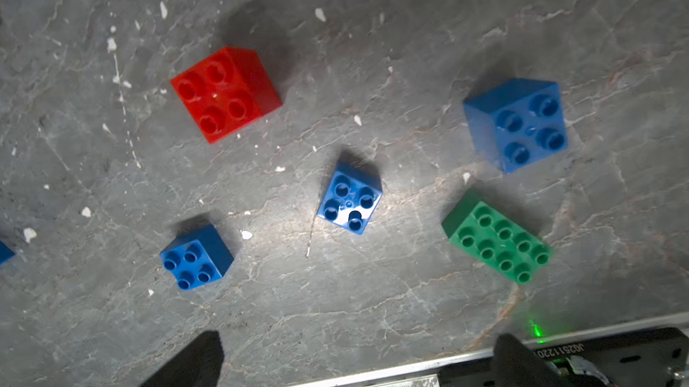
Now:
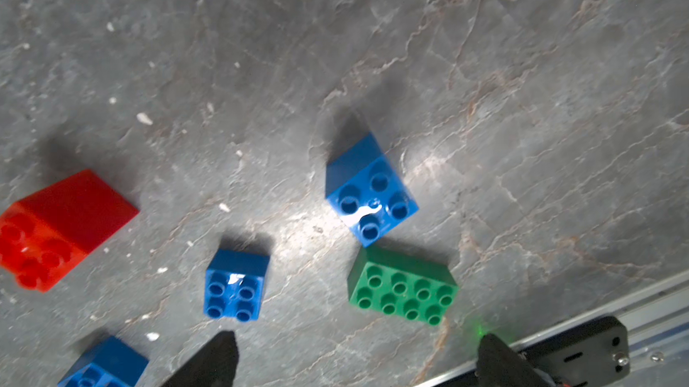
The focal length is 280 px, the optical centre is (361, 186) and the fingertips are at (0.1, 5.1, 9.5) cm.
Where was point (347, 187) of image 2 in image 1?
[505, 112]
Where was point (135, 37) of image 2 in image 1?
out of view
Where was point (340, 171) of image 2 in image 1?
[494, 100]
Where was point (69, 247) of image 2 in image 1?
[252, 104]
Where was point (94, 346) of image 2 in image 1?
[191, 231]
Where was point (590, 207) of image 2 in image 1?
out of view
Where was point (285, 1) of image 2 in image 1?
out of view
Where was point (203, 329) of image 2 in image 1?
[293, 240]
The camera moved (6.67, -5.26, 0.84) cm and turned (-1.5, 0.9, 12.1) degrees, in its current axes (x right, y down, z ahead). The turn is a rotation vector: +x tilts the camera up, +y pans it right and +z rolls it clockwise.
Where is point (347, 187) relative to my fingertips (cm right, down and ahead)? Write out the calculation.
Same point in image 1: (505, 112)
Lens distortion: small
Corrected for the turn = (505, 112) rotated by (1.5, -0.9, -12.1) degrees = (481, 77)
Parallax in x = 481 - 347 = 134 px
Pixels from centre = 481 - 361 = 120 px
Depth = (focal length * move right - pixels from centre * move ahead) / parallax = (280 * 6.67 - 120 * 0.84) / 134 = (1867.6 - 100.8) / 134 = 1766.8 / 134 = 13.2 cm
Right of the camera = (x - centre x) * depth / focal length = (347 - 361) * 13.2 / 280 = -0.7 cm
Down from the camera = (y - centre y) * depth / focal length = (187 - 186) * 13.2 / 280 = 0.0 cm
Offset = (right, down, depth) - fingertips = (-0.7, 0.0, 13.2) - (0.1, 5.1, 9.5) = (-0.8, -5.1, 3.7) cm
Between the fingers? no
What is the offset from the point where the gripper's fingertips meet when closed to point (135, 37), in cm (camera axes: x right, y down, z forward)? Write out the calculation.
Same point in image 1: out of view, so can't triangulate
Depth ~ 12.8 cm
Right of the camera ~ -10.4 cm
Down from the camera ~ -6.4 cm
Offset = (right, down, depth) - fingertips = (-10.4, -6.4, 12.8) - (0.1, 5.1, 9.5) = (-10.5, -11.5, 3.3) cm
Between the fingers? no
